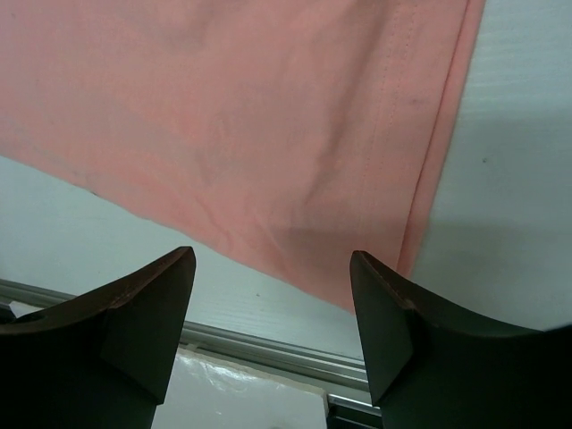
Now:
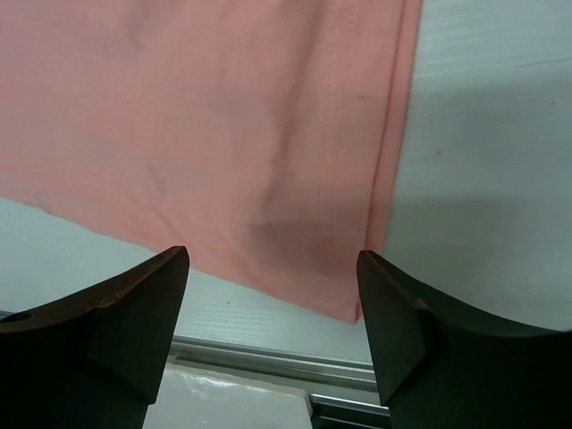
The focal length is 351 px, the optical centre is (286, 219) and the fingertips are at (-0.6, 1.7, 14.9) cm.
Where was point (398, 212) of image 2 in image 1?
[436, 220]
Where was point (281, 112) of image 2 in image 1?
[334, 110]
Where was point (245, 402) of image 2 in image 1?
[261, 396]
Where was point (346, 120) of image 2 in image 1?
[396, 122]
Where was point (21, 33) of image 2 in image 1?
[94, 24]
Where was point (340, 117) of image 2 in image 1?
[391, 119]
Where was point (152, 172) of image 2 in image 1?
[200, 162]
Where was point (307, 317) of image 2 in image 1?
[337, 315]
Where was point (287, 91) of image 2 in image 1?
[342, 91]
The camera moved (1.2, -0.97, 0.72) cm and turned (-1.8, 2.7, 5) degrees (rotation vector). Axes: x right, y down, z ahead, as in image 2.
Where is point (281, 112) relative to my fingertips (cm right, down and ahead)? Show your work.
Match in image 1: (334, 110)
Lens distortion: small
Corrected for the turn = (334, 110) rotated by (1.8, -2.7, -5) degrees = (307, 95)
Shift in x = 307 - 281 = 26 px
Pixels from centre = 307 - 286 = 21 px
Depth = (focal length * move right - pixels from centre * move ahead) / shift = (351 * 1.2 - 21 * 0.72) / 26 = (421.2 - 15.12) / 26 = 406.08 / 26 = 15.6 cm
Right of the camera = (x - centre x) * depth / focal length = (281 - 286) * 15.6 / 351 = -0.2 cm
Down from the camera = (y - centre y) * depth / focal length = (112 - 219) * 15.6 / 351 = -4.8 cm
Offset = (right, down, depth) - fingertips = (-0.2, -4.8, 15.6) - (-0.6, 1.7, 14.9) = (0.4, -6.5, 0.7) cm
Would closing now pinch that exact spot? no
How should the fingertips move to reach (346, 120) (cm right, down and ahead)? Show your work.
Match in image 1: (396, 122)
Lens distortion: small
Corrected for the turn = (396, 122) rotated by (1.8, -2.7, -5) degrees = (370, 103)
Shift in x = 370 - 346 = 24 px
Pixels from centre = 370 - 286 = 84 px
Depth = (focal length * move right - pixels from centre * move ahead) / shift = (351 * 1.2 - 84 * 0.72) / 24 = (421.2 - 60.48) / 24 = 360.72 / 24 = 15.0 cm
Right of the camera = (x - centre x) * depth / focal length = (346 - 286) * 15.0 / 351 = 2.6 cm
Down from the camera = (y - centre y) * depth / focal length = (120 - 219) * 15.0 / 351 = -4.2 cm
Offset = (right, down, depth) - fingertips = (2.6, -4.2, 15.0) - (-0.6, 1.7, 14.9) = (3.2, -5.9, 0.1) cm
Would closing now pinch that exact spot? no
